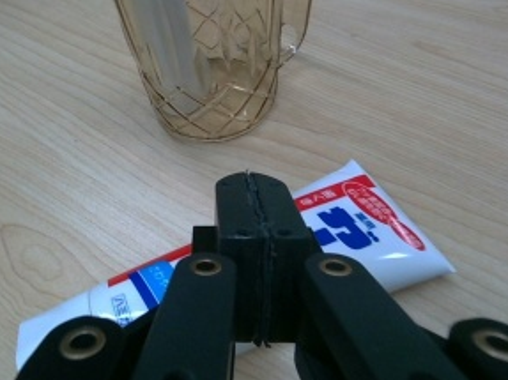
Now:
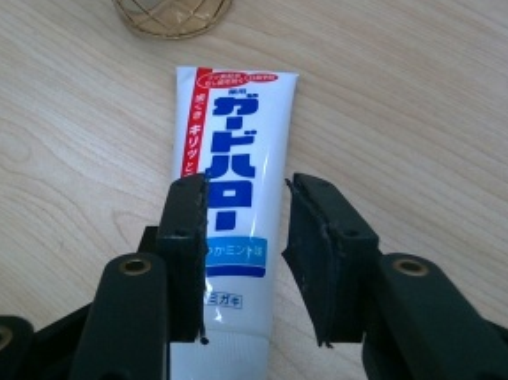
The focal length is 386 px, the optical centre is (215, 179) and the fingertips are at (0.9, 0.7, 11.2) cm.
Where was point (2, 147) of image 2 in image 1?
[34, 263]
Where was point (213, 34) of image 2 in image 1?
[255, 134]
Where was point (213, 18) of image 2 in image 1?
[255, 119]
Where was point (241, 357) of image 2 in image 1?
out of view
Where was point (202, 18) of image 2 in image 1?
[243, 120]
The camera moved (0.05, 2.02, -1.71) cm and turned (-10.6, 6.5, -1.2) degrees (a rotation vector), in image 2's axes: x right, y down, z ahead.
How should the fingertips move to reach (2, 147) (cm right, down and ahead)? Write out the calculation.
Same point in image 1: (34, 263)
Lens distortion: small
With the camera's turn undone = (34, 263) rotated by (10.6, -6.5, 1.2) degrees = (-19, 189)
Shift in y = 189 - 147 = 42 px
Pixels from centre = 189 - 179 = 10 px
Depth = (focal length * move down - pixels from centre * move ahead) / shift = (386 * 2.02 - 10 * (-1.71)) / 42 = (779.72 - (-17.1)) / 42 = 796.82 / 42 = 19.0 cm
Right of the camera = (x - centre x) * depth / focal length = (2 - 215) * 19.0 / 386 = -10.5 cm
Down from the camera = (y - centre y) * depth / focal length = (147 - 179) * 19.0 / 386 = -1.6 cm
From the fingertips = (right, down, depth) - fingertips = (-10.5, -1.6, 19.0) - (0.9, 0.7, 11.2) = (-11.4, -2.3, 7.8) cm
Is that point where the fingertips would close? no
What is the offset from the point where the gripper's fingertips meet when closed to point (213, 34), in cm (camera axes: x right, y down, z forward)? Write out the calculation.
Same point in image 1: (255, 134)
Lens distortion: small
With the camera's turn undone = (255, 134) rotated by (10.6, -6.5, 1.2) degrees = (213, 60)
Shift in y = 60 - 34 = 26 px
Pixels from centre = 60 - 179 = -119 px
Depth = (focal length * move down - pixels from centre * move ahead) / shift = (386 * 2.02 - (-119) * (-1.71)) / 26 = (779.72 - 203.49) / 26 = 576.23 / 26 = 22.2 cm
Right of the camera = (x - centre x) * depth / focal length = (213 - 215) * 22.2 / 386 = -0.1 cm
Down from the camera = (y - centre y) * depth / focal length = (34 - 179) * 22.2 / 386 = -8.3 cm
From the fingertips = (right, down, depth) - fingertips = (-0.1, -8.3, 22.2) - (0.9, 0.7, 11.2) = (-1.0, -9.0, 11.0) cm
Is that point where the fingertips would close? no
